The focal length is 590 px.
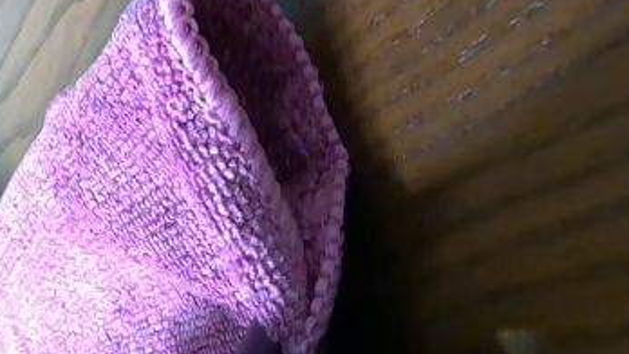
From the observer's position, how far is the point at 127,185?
0.336ft

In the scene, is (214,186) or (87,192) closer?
(214,186)

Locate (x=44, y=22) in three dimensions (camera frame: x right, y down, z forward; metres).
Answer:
(-0.080, -0.046, 0.168)

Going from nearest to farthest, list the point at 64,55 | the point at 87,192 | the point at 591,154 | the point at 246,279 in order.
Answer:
1. the point at 591,154
2. the point at 246,279
3. the point at 87,192
4. the point at 64,55

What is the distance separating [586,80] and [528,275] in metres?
0.02

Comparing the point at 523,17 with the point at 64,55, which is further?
the point at 64,55

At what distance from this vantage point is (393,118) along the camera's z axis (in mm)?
77

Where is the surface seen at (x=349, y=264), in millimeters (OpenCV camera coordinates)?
(5, 13, 89)

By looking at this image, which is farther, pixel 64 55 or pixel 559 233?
pixel 64 55

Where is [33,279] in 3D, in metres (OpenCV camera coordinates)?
(-0.072, 0.026, 0.149)

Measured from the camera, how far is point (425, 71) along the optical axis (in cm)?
7.2

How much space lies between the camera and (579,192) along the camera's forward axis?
0.06 metres

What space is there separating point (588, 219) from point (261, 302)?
1.65 inches

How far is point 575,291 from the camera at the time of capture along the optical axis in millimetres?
64

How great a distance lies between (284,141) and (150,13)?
0.03 meters

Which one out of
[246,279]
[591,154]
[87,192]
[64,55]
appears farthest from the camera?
[64,55]

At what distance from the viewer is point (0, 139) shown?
226 mm

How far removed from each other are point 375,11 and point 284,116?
21mm

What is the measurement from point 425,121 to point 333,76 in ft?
0.06

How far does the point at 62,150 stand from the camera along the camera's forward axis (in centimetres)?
11.8

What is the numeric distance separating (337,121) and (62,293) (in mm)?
89

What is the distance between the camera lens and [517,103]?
0.209 ft

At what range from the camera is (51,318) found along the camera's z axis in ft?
0.48
